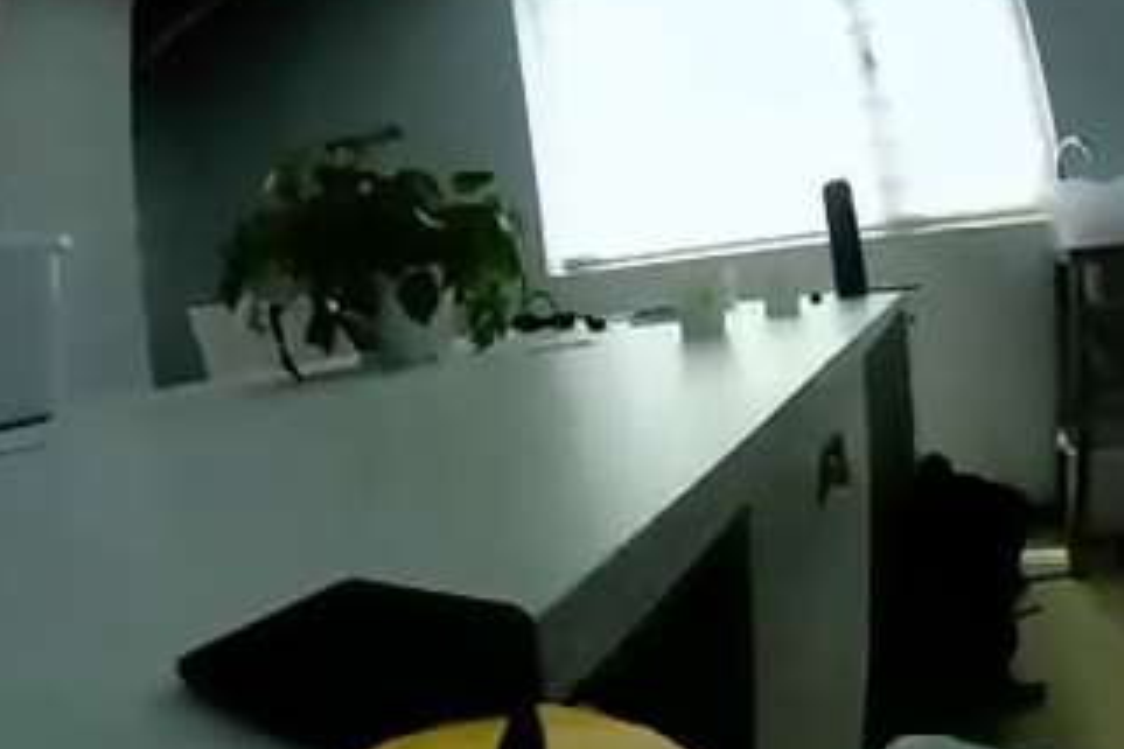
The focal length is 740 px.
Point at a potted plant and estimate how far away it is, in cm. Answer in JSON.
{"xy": [365, 239], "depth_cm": 92.5}
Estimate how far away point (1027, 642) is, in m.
1.22
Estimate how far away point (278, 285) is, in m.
0.94
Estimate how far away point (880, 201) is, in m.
1.99
